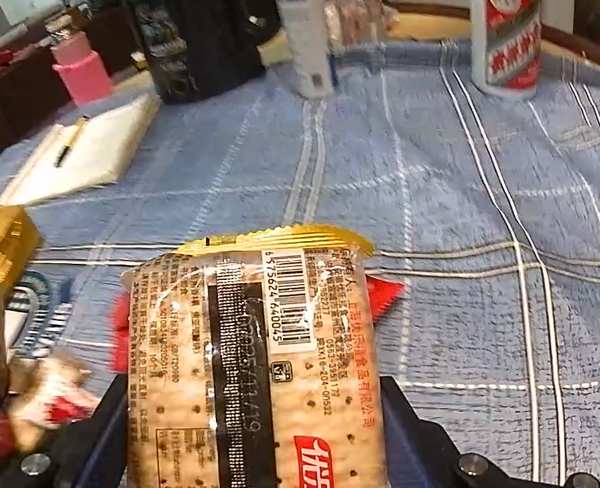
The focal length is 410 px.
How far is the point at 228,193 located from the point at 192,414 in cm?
24.8

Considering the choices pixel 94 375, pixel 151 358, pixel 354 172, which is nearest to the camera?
pixel 151 358

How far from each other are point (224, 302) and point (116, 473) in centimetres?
5.2

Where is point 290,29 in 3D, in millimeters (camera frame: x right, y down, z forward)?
(-5, -215, 376)

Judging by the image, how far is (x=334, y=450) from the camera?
9.2cm

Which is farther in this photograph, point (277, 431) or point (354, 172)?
point (354, 172)

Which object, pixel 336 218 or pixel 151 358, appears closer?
pixel 151 358

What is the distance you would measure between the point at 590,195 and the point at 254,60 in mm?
408

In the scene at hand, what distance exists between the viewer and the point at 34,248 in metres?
0.32

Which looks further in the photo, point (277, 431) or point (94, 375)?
point (94, 375)

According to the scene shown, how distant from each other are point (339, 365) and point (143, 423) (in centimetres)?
5.3

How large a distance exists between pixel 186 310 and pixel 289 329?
28 mm

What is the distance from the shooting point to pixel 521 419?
0.17 meters

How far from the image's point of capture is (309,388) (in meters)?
0.10

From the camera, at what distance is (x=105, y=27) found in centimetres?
129.3

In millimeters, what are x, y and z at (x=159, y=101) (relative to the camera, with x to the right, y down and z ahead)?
(-181, -190, 499)

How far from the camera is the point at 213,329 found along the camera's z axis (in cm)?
10.3

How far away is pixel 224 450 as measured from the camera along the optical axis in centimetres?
9.1

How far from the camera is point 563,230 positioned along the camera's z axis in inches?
9.52

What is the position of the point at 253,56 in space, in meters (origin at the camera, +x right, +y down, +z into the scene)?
(-0.053, -0.238, 0.484)

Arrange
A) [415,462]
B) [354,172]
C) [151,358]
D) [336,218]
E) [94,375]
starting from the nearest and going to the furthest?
[415,462] < [151,358] < [94,375] < [336,218] < [354,172]

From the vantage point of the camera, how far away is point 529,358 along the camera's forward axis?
0.611 ft

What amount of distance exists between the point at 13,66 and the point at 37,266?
123.8 centimetres
